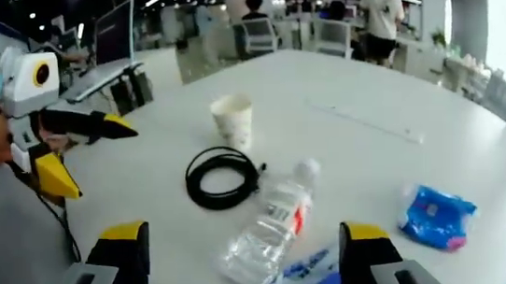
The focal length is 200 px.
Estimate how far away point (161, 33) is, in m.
4.266
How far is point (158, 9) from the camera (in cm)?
394.7
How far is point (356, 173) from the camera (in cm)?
27.0
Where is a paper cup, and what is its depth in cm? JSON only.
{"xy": [233, 105], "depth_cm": 35.3}
